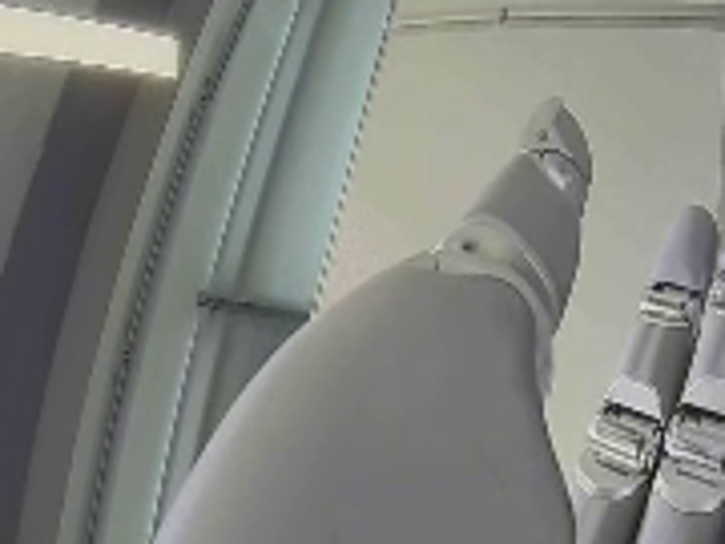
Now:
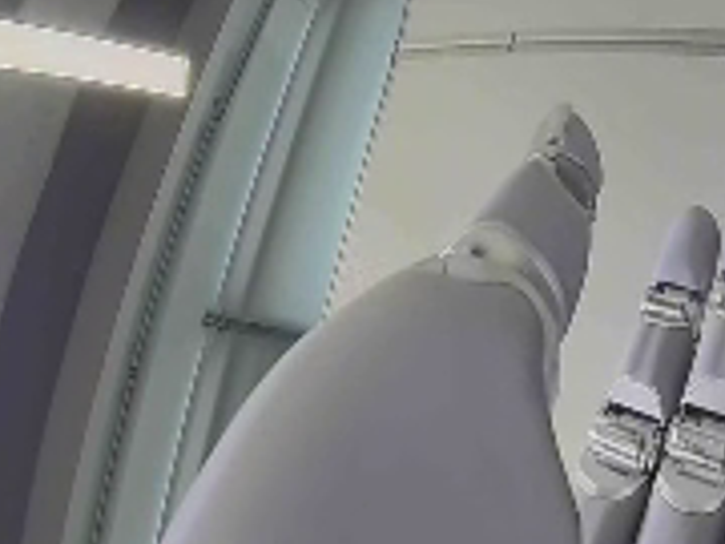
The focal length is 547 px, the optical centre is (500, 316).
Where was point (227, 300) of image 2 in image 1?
[220, 281]
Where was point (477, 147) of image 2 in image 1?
[468, 120]
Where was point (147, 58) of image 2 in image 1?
[135, 38]
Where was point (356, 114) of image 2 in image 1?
[346, 92]
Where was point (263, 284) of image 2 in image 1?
[256, 263]
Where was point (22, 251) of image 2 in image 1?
[14, 237]
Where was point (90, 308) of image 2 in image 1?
[83, 291]
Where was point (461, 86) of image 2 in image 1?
[452, 61]
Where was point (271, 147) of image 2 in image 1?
[262, 126]
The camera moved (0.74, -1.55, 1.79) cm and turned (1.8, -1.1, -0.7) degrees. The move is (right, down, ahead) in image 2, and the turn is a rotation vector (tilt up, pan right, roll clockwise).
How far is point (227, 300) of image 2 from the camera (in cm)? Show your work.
Same point in image 1: (220, 281)
Lens distortion: too large to triangulate
Depth ≈ 192.8 cm
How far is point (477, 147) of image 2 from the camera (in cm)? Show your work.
Same point in image 1: (468, 120)
Lens distortion: too large to triangulate
Depth ≈ 118.5 cm
